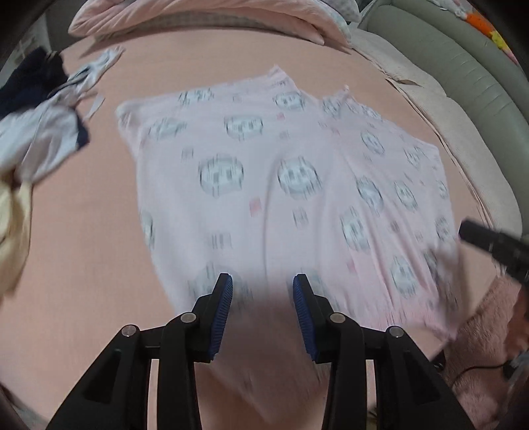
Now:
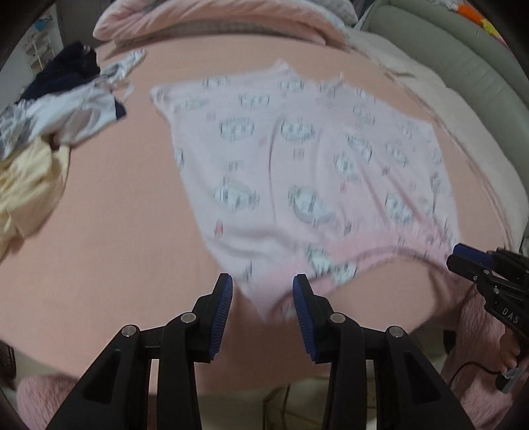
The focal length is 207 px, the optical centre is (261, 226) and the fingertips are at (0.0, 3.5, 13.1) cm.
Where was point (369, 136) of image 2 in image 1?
[378, 174]
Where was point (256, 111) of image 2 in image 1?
[246, 143]
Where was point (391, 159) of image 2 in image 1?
[400, 204]
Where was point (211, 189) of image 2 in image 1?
[190, 281]
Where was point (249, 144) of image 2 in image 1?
[238, 203]
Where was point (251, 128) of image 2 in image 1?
[239, 174]
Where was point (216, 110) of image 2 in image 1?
[195, 142]
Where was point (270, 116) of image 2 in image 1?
[264, 153]
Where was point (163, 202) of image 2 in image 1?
[135, 285]
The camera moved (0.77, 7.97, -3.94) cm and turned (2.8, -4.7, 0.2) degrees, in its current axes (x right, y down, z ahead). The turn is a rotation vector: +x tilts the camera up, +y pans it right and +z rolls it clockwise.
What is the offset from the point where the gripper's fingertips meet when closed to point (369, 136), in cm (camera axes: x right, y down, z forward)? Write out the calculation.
Match in image 1: (378, 174)
Lens distortion: too large to triangulate
Depth ≈ 25.2 cm
Right of the camera ≈ 15.8 cm
Down from the camera ≈ -13.1 cm
From the fingertips = (right, down, depth) - fingertips = (15.8, -13.1, 25.2) - (0.0, 3.5, 13.1) = (15.8, -16.6, 12.1) cm
If I closed now, would that point be between the fingertips? no
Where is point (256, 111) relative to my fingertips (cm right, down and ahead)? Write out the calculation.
Match in image 1: (246, 143)
Lens distortion: too large to triangulate
Depth ≈ 24.7 cm
Right of the camera ≈ -0.6 cm
Down from the camera ≈ -15.4 cm
From the fingertips = (right, down, depth) - fingertips = (-0.6, -15.4, 24.7) - (0.0, 3.5, 13.1) = (-0.6, -18.9, 11.6) cm
If I closed now, would that point be between the fingertips? no
